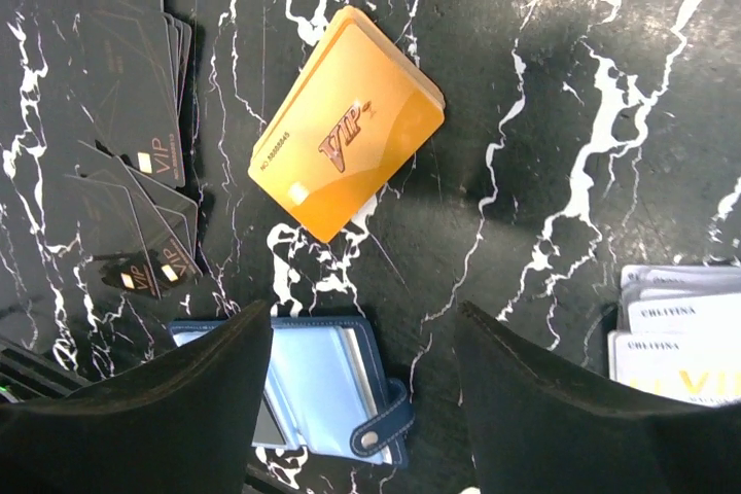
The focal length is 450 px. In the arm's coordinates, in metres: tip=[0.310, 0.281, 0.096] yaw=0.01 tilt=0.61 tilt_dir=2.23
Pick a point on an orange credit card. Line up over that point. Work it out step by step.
Orange credit card: pixel (358, 115)
Where the gripper would land: (425, 231)
Offset right in the image ~ -0.026 m
Offset up in the image ~ 0.054 m
Image right, in the arm's axes = (cos(yaw), sin(yaw)) = (cos(0.01), sin(0.01)) = (1.000, 0.010)
Image up, in the arm's axes = (-sin(yaw), cos(yaw)) = (-0.010, 1.000)
Move = offset right * image right + offset up * image up = -0.026 * (1.000, 0.010) + 0.054 * (-0.010, 1.000) = (-0.027, 0.054) m
Target = tip + move = (0.310, 0.281) + (-0.027, 0.054) = (0.283, 0.335) m
Distance to move = sqrt((-0.027)**2 + 0.054**2) = 0.060 m
Lined up before moving (within 0.02 m)? 0.060 >= 0.02, so no
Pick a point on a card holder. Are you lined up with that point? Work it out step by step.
Card holder: pixel (340, 411)
Where the gripper would land: (425, 231)
Offset right in the image ~ -0.043 m
Offset up in the image ~ -0.117 m
Image right, in the arm's axes = (cos(yaw), sin(yaw)) = (cos(0.01), sin(0.01)) = (1.000, 0.010)
Image up, in the arm's axes = (-sin(yaw), cos(yaw)) = (-0.010, 1.000)
Move = offset right * image right + offset up * image up = -0.043 * (1.000, 0.010) + (-0.117) * (-0.010, 1.000) = (-0.042, -0.117) m
Target = tip + move = (0.310, 0.281) + (-0.042, -0.117) = (0.268, 0.164) m
Distance to move = sqrt((-0.042)**2 + (-0.117)**2) = 0.124 m
Lined up (within 0.02 m)? 0.124 >= 0.02, so no
